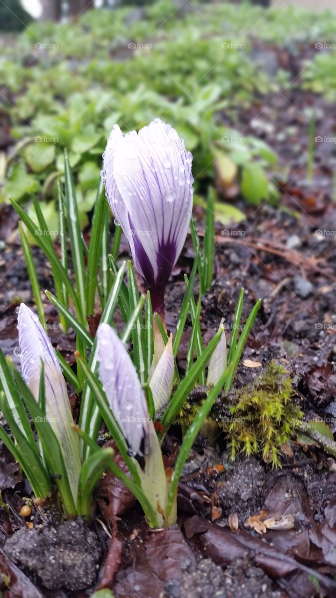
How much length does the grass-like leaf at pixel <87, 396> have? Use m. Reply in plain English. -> Along its longest axis, the grass-like leaf at pixel <87, 396> measures 0.061 metres.
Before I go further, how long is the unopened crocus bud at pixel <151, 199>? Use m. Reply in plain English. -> The object referred to as the unopened crocus bud at pixel <151, 199> is roughly 0.057 metres long.
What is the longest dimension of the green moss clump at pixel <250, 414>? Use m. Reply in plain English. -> From one end to the other, the green moss clump at pixel <250, 414> is roughly 0.042 metres.
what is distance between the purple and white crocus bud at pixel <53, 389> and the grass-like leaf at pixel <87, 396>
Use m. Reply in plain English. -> From the purple and white crocus bud at pixel <53, 389> to the grass-like leaf at pixel <87, 396> it is 0.011 metres.
